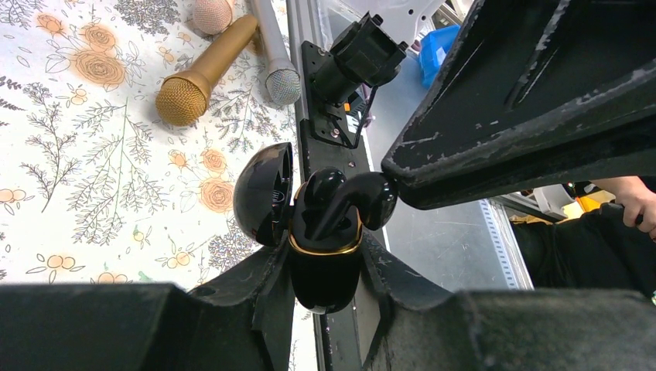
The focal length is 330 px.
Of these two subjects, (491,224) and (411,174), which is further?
(491,224)

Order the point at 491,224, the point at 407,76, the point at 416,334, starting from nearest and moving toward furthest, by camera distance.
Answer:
the point at 416,334 < the point at 491,224 < the point at 407,76

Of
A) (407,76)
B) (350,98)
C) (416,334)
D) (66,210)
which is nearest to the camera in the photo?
(416,334)

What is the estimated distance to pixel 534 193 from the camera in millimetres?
930

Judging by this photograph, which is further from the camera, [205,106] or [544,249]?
[544,249]

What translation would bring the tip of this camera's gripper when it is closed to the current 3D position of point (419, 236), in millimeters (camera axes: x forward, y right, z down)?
(392, 149, 59)

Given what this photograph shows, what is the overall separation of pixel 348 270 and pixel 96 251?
0.253 metres

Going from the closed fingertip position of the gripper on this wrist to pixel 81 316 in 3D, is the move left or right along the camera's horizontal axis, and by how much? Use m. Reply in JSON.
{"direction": "left", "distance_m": 0.022}

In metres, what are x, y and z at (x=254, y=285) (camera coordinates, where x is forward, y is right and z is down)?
(0.079, -0.018, 0.023)

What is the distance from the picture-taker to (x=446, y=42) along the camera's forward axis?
33.72 inches

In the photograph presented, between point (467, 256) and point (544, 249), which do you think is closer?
point (467, 256)

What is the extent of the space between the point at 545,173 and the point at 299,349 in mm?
306

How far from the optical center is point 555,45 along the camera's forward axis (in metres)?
0.089

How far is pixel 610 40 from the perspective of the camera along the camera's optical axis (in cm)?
8.5

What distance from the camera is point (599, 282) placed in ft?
2.805

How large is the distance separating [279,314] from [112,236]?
254mm

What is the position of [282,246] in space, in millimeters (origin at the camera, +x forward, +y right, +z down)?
(110, -16, 19)

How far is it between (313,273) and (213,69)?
13.56 inches

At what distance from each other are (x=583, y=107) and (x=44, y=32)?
1.394 feet

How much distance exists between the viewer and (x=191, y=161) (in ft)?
1.147

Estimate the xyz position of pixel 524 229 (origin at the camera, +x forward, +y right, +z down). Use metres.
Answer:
(0.908, 0.537, 0.113)

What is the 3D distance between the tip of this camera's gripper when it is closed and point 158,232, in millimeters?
216

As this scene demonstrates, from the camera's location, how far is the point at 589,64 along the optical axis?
0.084 m

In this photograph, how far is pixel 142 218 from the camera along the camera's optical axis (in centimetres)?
29.7

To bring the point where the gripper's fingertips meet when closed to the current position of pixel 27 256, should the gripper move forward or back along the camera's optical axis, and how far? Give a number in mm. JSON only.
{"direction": "forward", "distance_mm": 88}

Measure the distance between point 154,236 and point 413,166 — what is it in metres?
0.277

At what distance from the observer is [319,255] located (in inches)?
3.75
